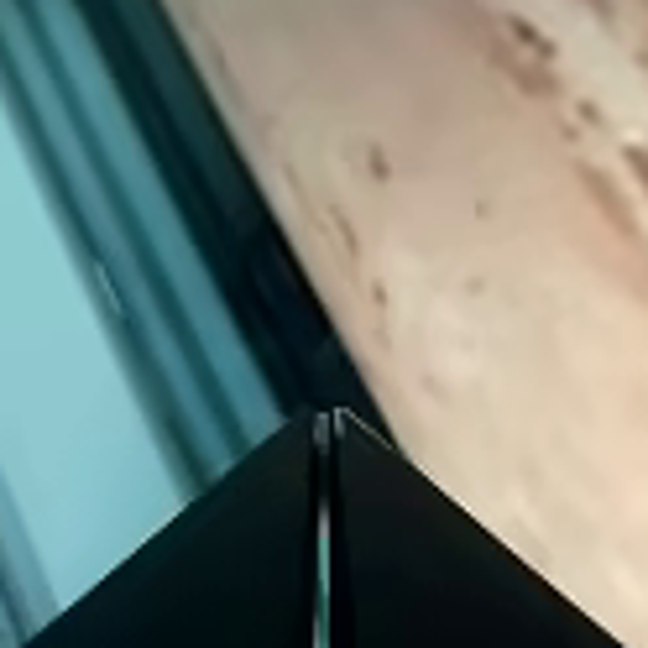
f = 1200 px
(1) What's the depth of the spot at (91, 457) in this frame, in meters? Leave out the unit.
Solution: 0.446
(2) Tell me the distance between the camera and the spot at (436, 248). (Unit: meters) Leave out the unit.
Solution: 0.397
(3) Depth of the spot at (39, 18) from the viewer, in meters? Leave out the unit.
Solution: 0.489
